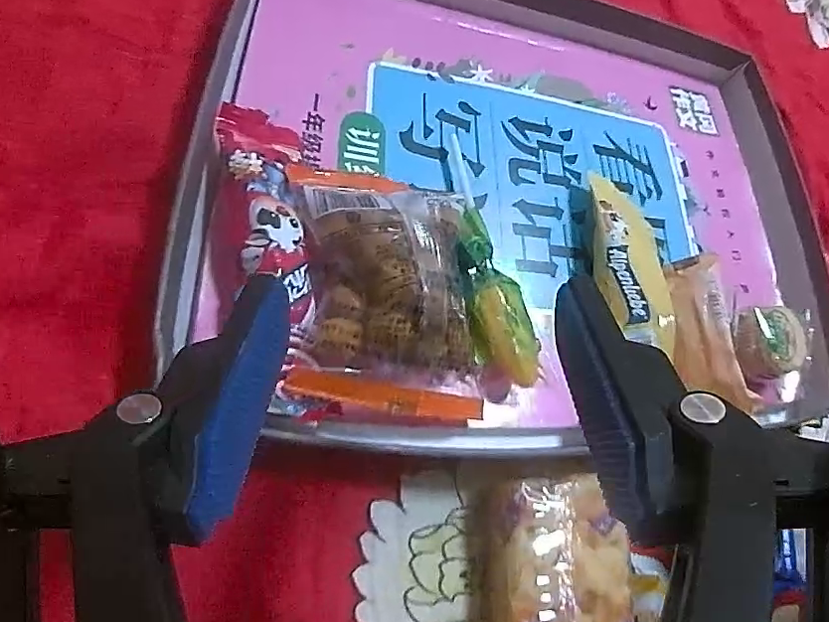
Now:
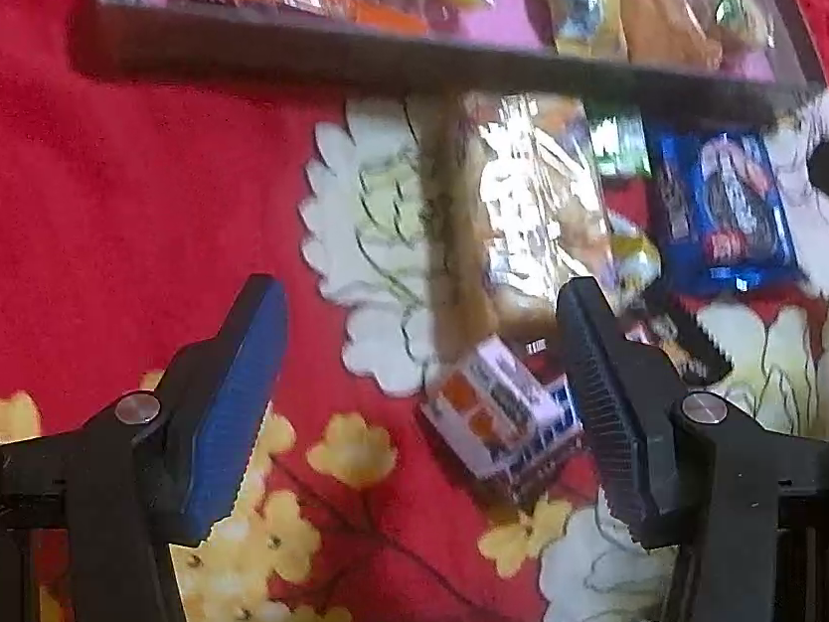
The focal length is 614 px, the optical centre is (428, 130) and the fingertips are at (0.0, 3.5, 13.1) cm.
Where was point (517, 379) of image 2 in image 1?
out of view
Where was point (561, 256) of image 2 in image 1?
[586, 621]
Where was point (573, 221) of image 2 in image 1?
[600, 584]
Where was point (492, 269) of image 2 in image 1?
out of view
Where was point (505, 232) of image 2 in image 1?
[539, 610]
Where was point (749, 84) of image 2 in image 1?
[783, 407]
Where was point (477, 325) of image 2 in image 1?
out of view
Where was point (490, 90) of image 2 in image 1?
[537, 476]
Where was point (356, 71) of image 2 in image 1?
[412, 459]
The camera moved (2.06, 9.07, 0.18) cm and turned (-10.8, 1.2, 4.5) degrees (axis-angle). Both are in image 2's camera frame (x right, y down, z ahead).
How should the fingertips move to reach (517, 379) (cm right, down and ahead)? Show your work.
In image 1: out of view, so can't triangulate
Depth by eye ≈ 15.3 cm
Right of the camera ≈ 2.4 cm
Down from the camera ≈ 6.6 cm
Offset = (right, down, depth) - fingertips = (2.4, 6.6, 15.3) - (0.0, 3.5, 13.1) = (2.4, 3.1, 2.2) cm
Between the fingers? no
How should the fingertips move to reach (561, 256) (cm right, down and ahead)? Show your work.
In image 1: (586, 621)
Lens distortion: too large to triangulate
Depth by eye ≈ 17.9 cm
Right of the camera ≈ 4.0 cm
Down from the camera ≈ 3.8 cm
Offset = (right, down, depth) - fingertips = (4.0, 3.8, 17.9) - (0.0, 3.5, 13.1) = (4.0, 0.3, 4.8) cm
Between the fingers? no
